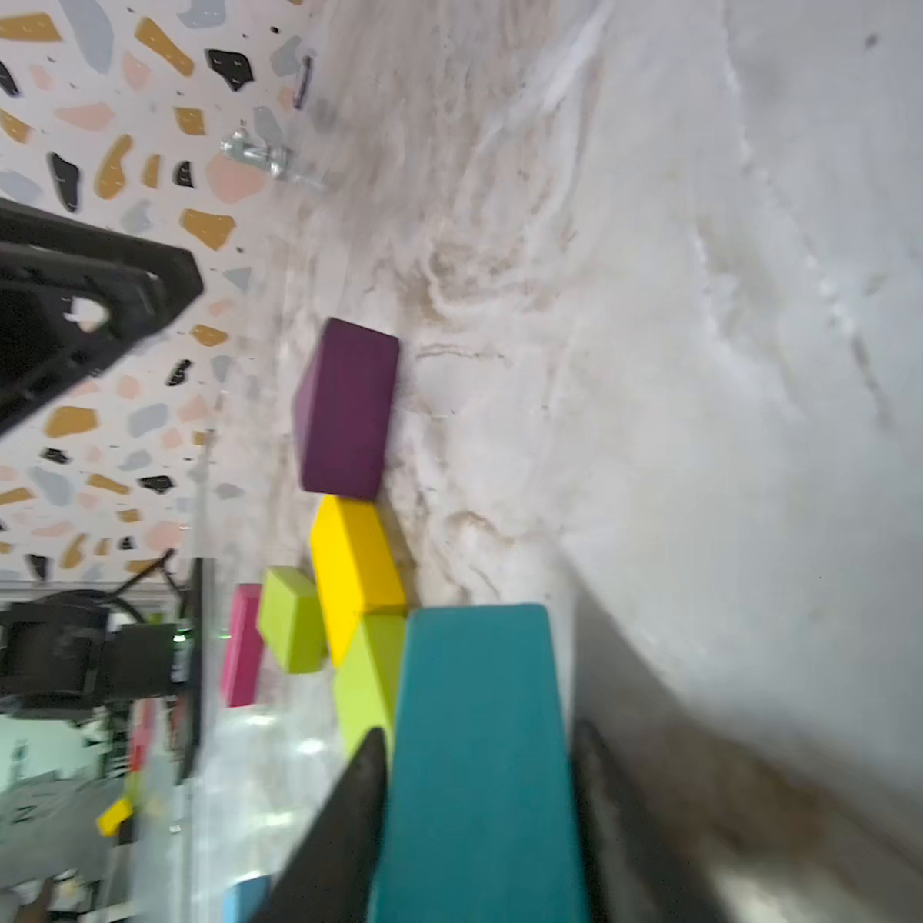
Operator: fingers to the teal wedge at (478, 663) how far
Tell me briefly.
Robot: Something like 0.6 inches.
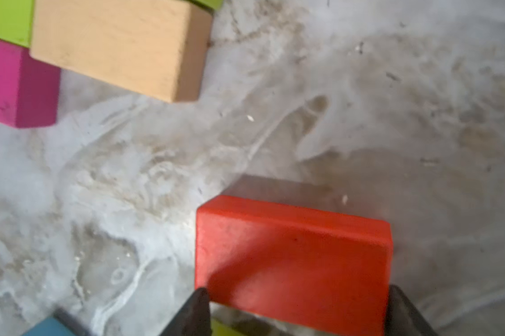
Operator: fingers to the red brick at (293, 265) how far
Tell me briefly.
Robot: Something like 0.7 inches.
